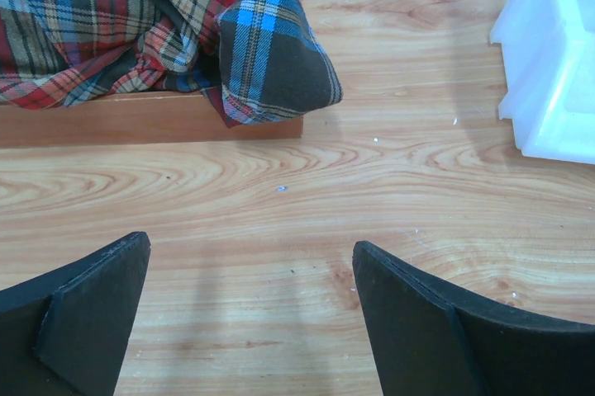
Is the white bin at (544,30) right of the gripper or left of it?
Right, no doubt.
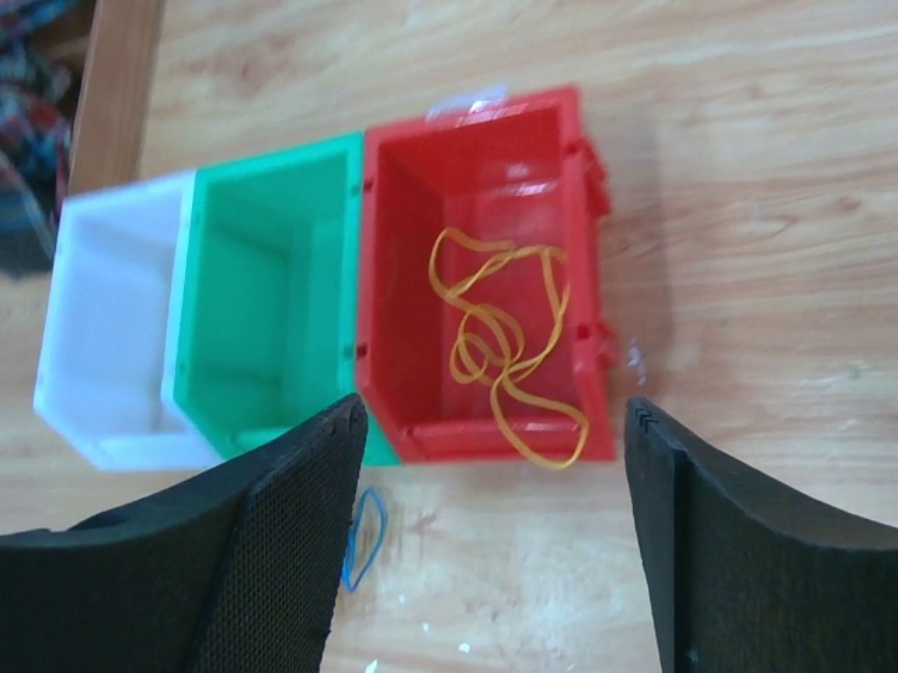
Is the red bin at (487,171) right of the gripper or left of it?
Left, no doubt.
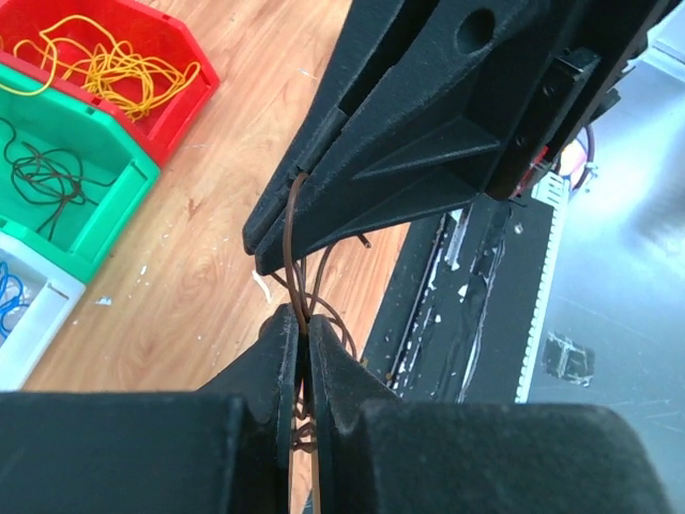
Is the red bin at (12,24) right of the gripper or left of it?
Left, no doubt.
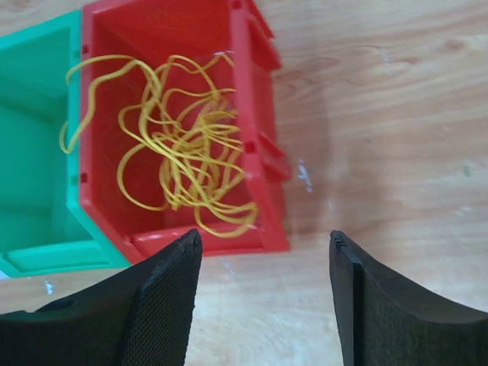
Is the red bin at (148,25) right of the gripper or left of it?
Left, no doubt.
